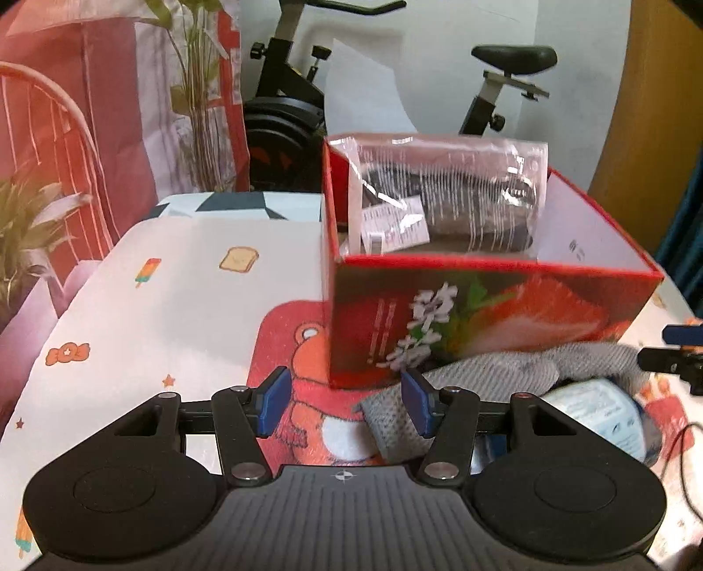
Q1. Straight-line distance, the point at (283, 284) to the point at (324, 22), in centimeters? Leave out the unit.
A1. 103.1

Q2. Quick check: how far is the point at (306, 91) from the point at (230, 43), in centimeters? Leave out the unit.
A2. 27.3

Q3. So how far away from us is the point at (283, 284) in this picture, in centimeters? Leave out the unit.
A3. 34.2

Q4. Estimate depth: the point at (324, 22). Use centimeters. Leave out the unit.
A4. 81.9

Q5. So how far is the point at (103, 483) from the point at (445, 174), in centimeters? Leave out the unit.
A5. 36.1

